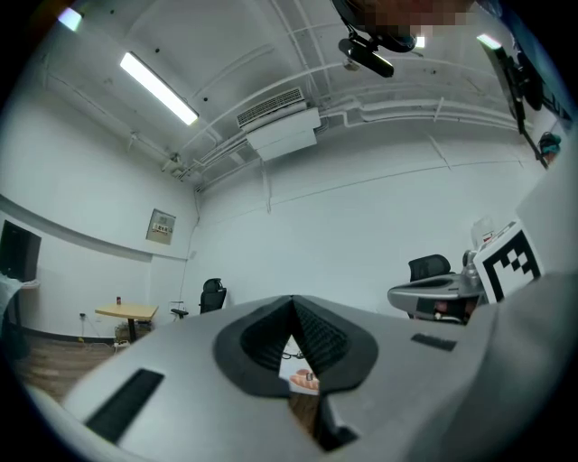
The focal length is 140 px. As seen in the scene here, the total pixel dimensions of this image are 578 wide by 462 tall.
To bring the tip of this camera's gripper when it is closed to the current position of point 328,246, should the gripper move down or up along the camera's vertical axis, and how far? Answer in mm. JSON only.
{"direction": "down", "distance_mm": 125}

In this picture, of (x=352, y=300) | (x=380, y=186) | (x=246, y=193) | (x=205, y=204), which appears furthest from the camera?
(x=205, y=204)

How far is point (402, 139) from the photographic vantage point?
1.414 meters

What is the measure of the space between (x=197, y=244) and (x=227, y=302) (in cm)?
122.3

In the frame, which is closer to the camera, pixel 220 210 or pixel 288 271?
pixel 288 271

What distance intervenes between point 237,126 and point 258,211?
1.367 m

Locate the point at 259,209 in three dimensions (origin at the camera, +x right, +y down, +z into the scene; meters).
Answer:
(-0.430, -0.285, 1.877)

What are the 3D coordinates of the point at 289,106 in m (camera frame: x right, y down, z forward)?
(-0.009, -1.391, 1.213)

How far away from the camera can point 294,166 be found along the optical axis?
1.928 m

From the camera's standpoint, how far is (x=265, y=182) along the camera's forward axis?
1.918 meters

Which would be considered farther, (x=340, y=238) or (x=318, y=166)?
(x=318, y=166)

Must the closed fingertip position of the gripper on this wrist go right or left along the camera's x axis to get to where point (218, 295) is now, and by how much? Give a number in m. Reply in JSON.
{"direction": "left", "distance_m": 0.872}

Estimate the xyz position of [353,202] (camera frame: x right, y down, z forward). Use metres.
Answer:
(0.715, -0.311, 1.445)

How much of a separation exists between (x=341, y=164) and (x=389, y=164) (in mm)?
625

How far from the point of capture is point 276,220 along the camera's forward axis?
5.670 ft

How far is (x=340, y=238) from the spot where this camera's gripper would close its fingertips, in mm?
1383

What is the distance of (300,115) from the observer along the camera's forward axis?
128.4cm

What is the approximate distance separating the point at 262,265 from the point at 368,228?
4.210 feet

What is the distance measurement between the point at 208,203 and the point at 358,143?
2.788 m

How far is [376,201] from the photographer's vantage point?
53.33 inches

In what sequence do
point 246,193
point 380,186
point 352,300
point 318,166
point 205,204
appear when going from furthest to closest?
point 205,204 → point 246,193 → point 318,166 → point 380,186 → point 352,300

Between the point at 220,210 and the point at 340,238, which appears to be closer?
the point at 340,238

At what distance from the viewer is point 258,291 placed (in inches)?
60.43

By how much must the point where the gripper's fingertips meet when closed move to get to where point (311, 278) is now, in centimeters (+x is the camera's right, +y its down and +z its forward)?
(21.1, 45.6, 126.8)

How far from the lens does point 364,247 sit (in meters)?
1.276

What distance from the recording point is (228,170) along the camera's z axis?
2.365 meters

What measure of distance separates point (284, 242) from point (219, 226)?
1.209 m
